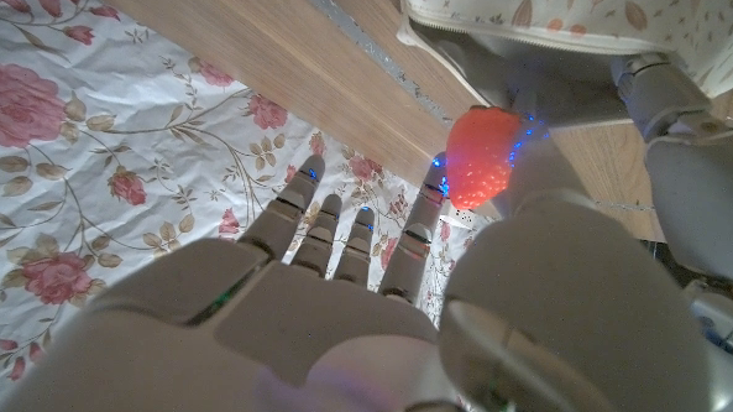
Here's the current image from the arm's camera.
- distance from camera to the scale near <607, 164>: Not in this picture.
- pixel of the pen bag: <556, 14>
